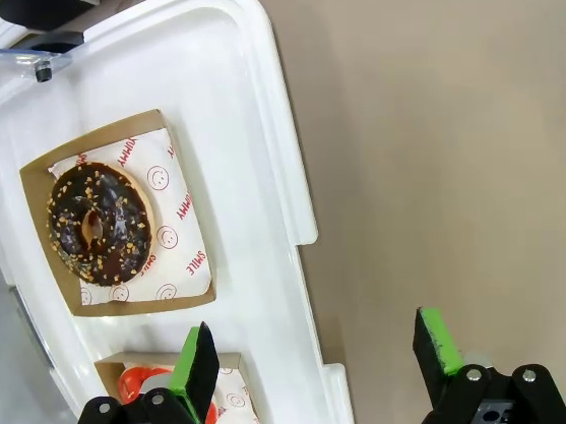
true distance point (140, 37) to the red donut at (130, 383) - 26.0 cm.
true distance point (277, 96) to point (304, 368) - 20.5 cm.
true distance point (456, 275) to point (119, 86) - 28.5 cm.
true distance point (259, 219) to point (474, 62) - 19.3 cm.
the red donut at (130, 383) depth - 25.8 cm.
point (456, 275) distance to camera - 26.5 cm.
